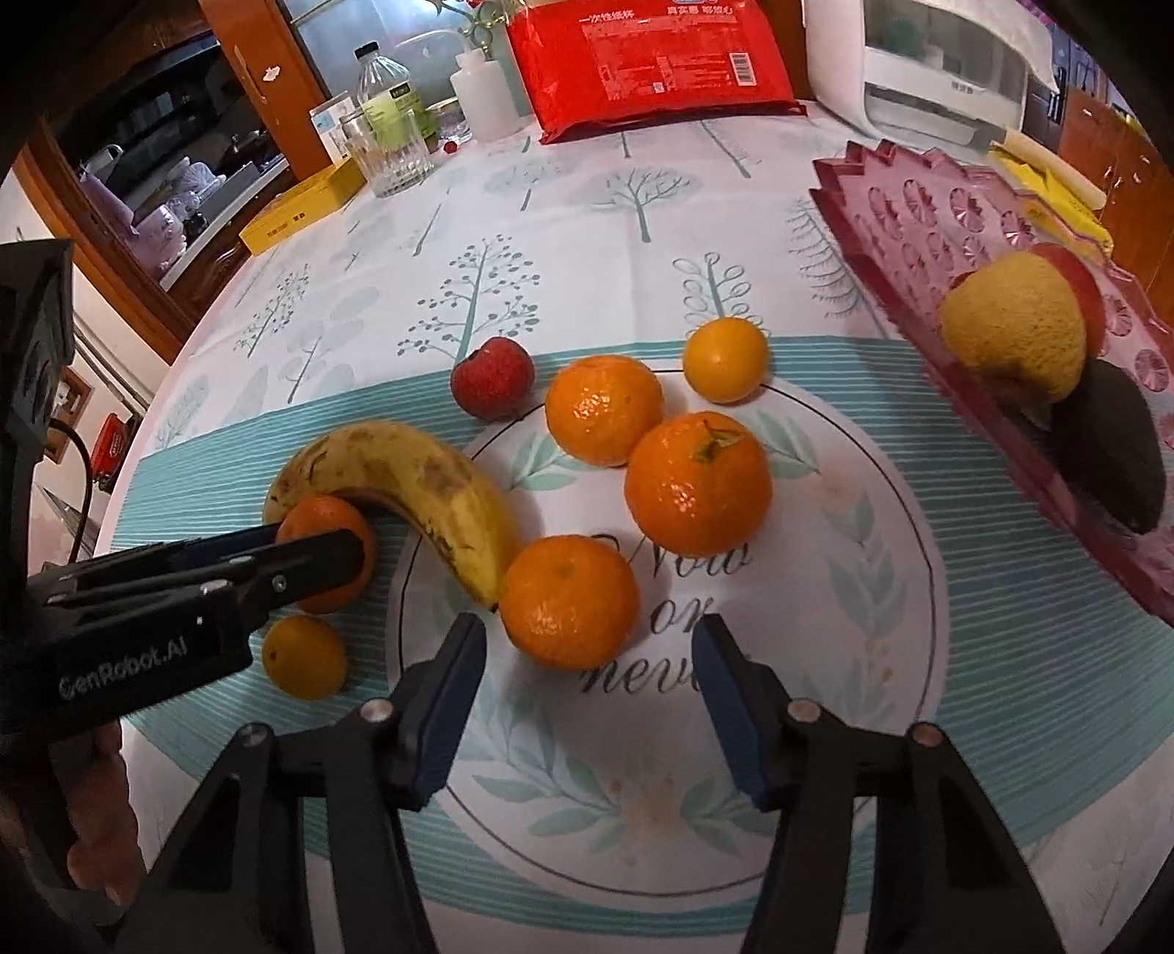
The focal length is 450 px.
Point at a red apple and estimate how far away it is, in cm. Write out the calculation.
Position in the image: (491, 385)
Endpoints: (462, 407), (530, 356)
Size in the image = √((530 - 462)² + (407 - 356)²) = 85 px
True size ≈ 3.3 cm
Depth = focal length · true size / size in the image = 450 · 3.3 / 85 = 17.5 cm
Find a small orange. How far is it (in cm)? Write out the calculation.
Position in the image: (569, 607)
Endpoints: (503, 579), (634, 622)
Size in the image = √((634 - 503)² + (622 - 579)²) = 138 px
True size ≈ 3.8 cm
Depth = focal length · true size / size in the image = 450 · 3.8 / 138 = 12.4 cm
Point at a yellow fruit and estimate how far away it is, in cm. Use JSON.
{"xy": [303, 657], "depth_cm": 12.4}
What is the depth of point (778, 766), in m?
0.063
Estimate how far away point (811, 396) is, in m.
0.161
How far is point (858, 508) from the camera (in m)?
0.139
